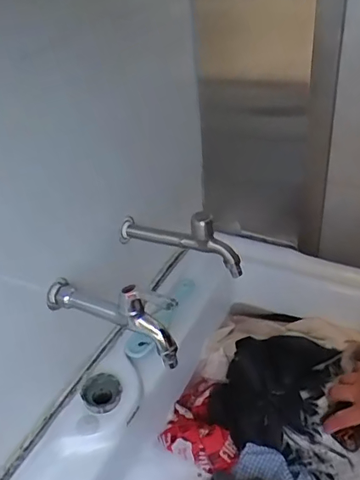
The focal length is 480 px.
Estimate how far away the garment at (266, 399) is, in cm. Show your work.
Opposite edges: (297, 336), (238, 449)
Actual span ≈ 20.1 cm
Span in the image = √((297 - 238)² + (449 - 336)²) = 127 px
Depth = focal length × actual span / span in the image = 480 × 20.1 / 127 = 76.0 cm
